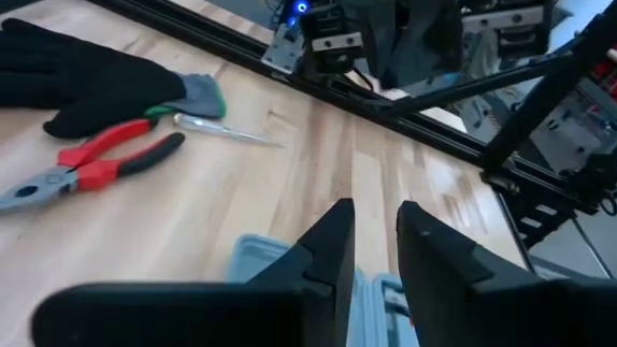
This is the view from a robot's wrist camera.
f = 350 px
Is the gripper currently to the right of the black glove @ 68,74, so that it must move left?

yes

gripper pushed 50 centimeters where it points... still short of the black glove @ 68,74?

no

